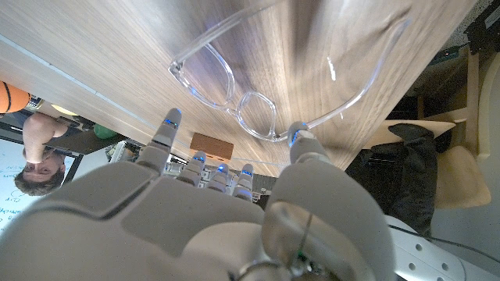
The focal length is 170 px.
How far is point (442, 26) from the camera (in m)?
0.108
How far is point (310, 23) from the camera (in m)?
0.124
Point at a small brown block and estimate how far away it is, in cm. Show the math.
Position in the image: (217, 148)
Opposite edges: (191, 142), (231, 154)
Size in pixels = sqrt((231 - 191)^2 + (154 - 142)^2) = 42 px
True size: about 9.6 cm
Distance = focal length * true size / size in pixels = 170 * 9.6 / 42 = 38.9 cm
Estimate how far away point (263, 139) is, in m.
0.345
